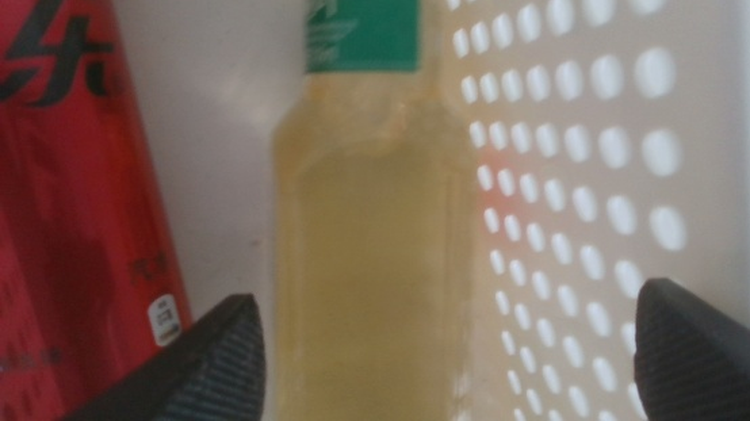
Where is the juice bottle at (367, 206) relative to my fingertips, in my own frame? Answer in cm. Use signs: + is right and up and forward. -> -2.0, 1.3, 3.4
Is the target, the can at (68, 178), left or right of where the fingers are? -> left
Tell me whether the hand should shift up or down, as the wrist camera sees it, to point at the can at (68, 178). -> up
How far does the arm still need to advance before the fingertips are even with the can at (68, 178)? Answer in cm. -> 3.6
